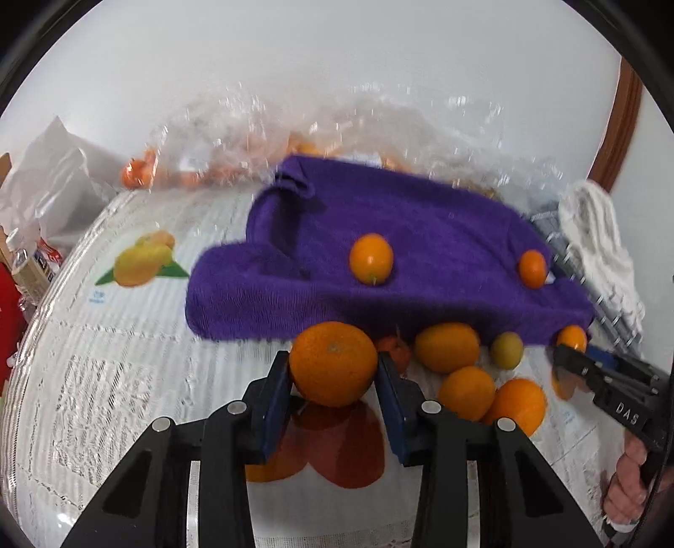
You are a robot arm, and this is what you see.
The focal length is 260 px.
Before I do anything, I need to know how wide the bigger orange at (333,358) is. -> ~3.7 cm
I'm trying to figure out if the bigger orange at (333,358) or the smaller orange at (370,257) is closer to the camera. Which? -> The bigger orange
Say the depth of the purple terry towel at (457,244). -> ~25.1 cm
